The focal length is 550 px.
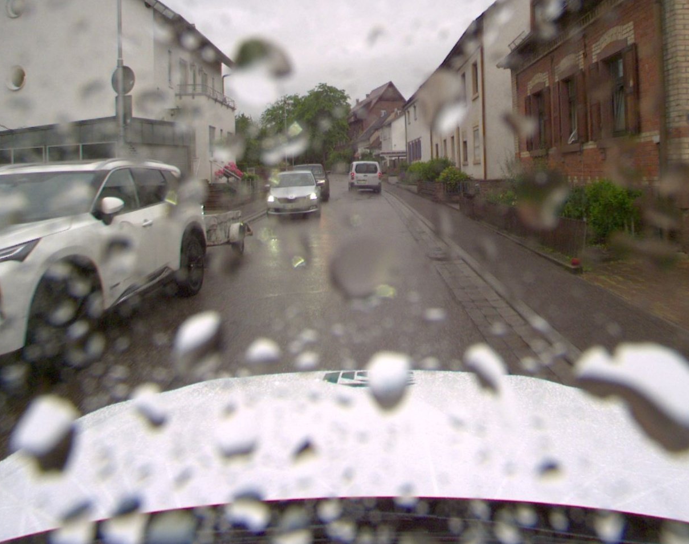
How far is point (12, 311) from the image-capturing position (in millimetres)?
3761

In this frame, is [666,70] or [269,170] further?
[269,170]

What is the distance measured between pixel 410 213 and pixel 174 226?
1206 cm

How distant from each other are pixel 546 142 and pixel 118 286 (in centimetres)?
1163

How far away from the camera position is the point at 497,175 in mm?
20348

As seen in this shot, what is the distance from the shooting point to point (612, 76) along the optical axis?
1008cm

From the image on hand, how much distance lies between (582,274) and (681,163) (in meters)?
2.47

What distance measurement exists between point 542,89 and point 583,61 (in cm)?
282

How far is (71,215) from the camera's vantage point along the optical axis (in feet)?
14.9

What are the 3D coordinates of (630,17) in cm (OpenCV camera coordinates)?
(494, -428, 873)

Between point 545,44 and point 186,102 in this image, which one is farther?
point 186,102

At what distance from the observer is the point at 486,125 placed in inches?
792

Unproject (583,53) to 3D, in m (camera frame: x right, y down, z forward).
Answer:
(5.02, -4.48, 10.78)

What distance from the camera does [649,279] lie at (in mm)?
6729

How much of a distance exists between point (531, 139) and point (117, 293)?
12729 mm

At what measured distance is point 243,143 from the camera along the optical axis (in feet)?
114

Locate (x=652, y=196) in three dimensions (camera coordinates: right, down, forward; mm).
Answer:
(4976, -1207, 8730)

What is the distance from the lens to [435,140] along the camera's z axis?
35.3m

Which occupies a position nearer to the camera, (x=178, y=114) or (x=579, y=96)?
(x=579, y=96)

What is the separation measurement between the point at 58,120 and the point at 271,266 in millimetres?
17045

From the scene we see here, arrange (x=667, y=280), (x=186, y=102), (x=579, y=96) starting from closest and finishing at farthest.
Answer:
(x=667, y=280) → (x=579, y=96) → (x=186, y=102)

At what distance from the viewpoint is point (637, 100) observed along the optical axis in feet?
29.0

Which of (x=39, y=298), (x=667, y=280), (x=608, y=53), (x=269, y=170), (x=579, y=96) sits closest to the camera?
(x=39, y=298)
